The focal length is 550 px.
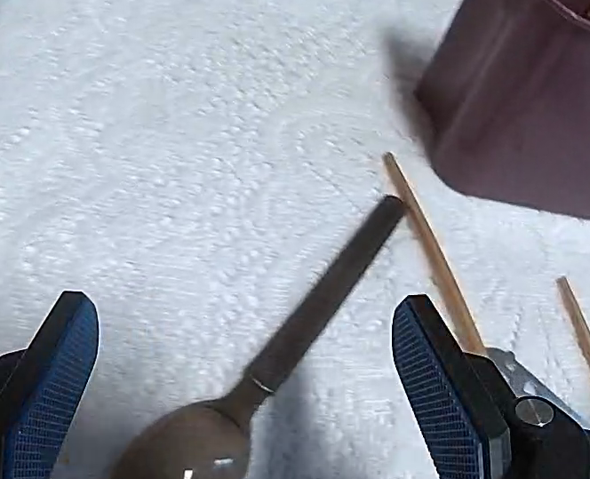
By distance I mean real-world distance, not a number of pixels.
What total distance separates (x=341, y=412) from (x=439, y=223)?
10.0 centimetres

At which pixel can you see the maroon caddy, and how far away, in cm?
(587, 110), 20.4 cm

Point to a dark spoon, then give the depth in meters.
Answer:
[183, 470], 0.144 meters

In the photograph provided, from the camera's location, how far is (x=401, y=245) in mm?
219

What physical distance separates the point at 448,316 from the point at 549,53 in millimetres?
107

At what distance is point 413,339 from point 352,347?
78 millimetres

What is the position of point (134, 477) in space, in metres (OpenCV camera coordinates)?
(-0.043, 0.069, 0.140)

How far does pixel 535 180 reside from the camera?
0.796 ft

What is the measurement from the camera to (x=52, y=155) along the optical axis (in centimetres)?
18.9

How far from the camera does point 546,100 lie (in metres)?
0.200

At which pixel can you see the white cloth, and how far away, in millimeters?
[152,106], 219 millimeters

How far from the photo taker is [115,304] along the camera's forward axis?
6.63 inches

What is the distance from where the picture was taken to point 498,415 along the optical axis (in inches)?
3.25

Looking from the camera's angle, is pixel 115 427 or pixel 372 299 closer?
pixel 115 427

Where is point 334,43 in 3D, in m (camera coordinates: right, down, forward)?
(0.023, -0.107, 0.285)

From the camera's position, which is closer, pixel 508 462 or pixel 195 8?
pixel 508 462

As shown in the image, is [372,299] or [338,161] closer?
[372,299]

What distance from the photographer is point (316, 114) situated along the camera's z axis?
0.810 ft

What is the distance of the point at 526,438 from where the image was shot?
7.7 centimetres

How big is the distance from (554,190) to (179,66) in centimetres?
19.1
